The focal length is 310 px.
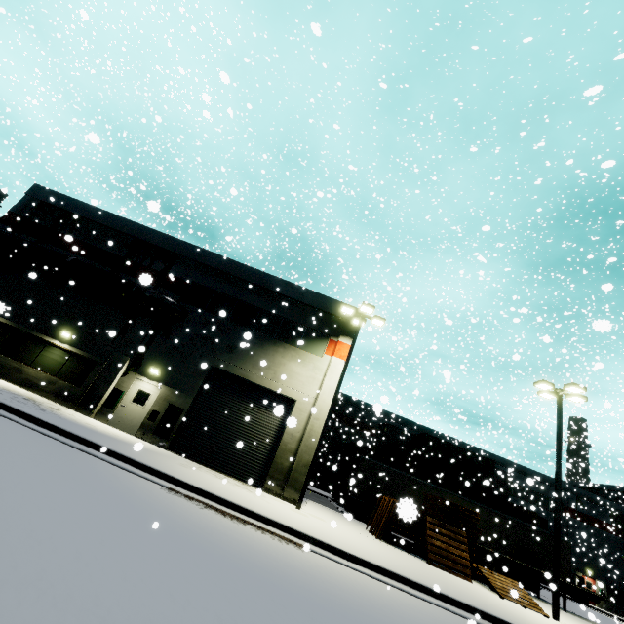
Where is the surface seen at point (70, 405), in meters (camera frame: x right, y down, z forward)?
(-12.02, 4.64, 15.55)

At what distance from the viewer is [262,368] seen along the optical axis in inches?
682

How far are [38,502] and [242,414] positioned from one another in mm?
12001

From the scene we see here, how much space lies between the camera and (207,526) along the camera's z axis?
694 centimetres

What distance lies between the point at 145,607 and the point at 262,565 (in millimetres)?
3310

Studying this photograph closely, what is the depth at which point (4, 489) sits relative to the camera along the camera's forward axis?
4711 millimetres

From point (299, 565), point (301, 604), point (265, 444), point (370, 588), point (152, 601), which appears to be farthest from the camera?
point (265, 444)

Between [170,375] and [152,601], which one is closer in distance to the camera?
[152,601]

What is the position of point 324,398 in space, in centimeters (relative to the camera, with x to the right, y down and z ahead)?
(66, 465, 1680)

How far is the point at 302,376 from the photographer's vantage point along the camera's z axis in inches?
683

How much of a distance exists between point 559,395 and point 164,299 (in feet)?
71.7

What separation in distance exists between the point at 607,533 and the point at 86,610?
53.8 m

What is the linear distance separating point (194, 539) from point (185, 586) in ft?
6.38

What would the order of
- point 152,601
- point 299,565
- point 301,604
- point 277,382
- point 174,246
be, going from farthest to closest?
point 174,246 > point 277,382 > point 299,565 > point 301,604 > point 152,601

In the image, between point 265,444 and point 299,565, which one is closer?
point 299,565

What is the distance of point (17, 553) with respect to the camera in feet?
11.2

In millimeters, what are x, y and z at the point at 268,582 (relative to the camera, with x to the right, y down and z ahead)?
(-749, 4671, 5387)

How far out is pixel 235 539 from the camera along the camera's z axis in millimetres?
6895

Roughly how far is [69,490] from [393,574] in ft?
28.0

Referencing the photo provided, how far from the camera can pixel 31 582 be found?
306 centimetres

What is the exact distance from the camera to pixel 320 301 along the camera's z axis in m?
19.1

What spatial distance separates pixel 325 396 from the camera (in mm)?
16844

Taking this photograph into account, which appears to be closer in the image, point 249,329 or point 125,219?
point 249,329
